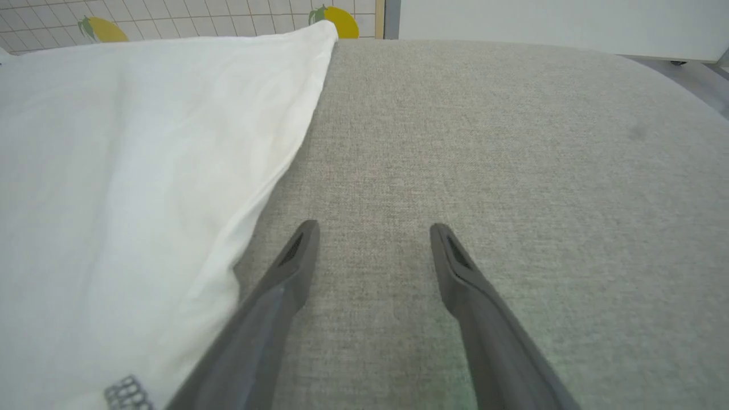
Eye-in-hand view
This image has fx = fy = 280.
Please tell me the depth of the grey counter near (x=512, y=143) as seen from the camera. 14.3cm.
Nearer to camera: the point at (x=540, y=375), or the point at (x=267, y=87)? The point at (x=540, y=375).
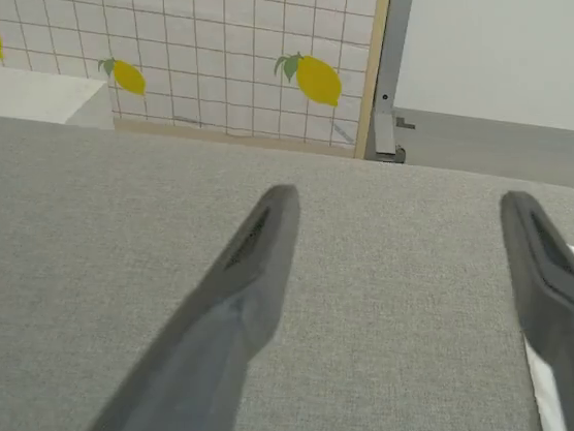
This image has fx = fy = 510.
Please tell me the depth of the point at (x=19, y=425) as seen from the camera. 24.8cm.
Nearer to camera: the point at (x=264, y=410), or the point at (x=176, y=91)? The point at (x=264, y=410).
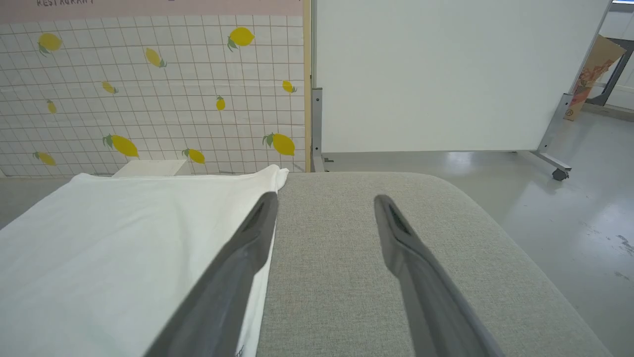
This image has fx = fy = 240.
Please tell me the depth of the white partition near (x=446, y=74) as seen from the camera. 96.7cm.
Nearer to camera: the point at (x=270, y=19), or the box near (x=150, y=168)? The point at (x=270, y=19).
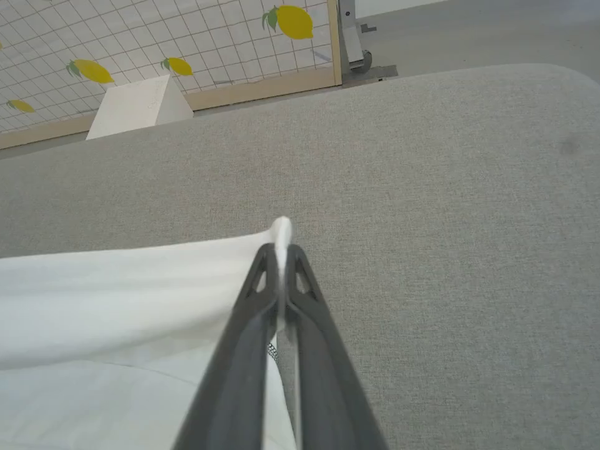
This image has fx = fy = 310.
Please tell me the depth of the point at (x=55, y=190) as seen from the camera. 38.2cm.
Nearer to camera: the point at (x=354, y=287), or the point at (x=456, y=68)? The point at (x=354, y=287).
